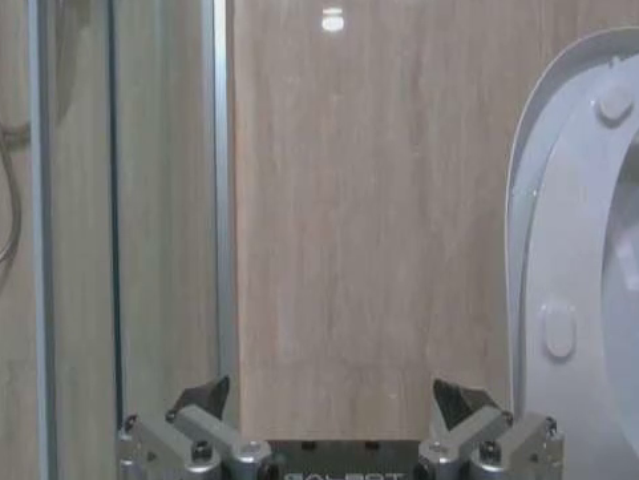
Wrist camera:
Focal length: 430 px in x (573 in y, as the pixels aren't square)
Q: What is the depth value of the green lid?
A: I can't spot any green lid.
Q: For this image, determine the depth of the lid.
A: 51.1 cm
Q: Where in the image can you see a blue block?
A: I'd need a view that shows the blue block, and this one doesn't.
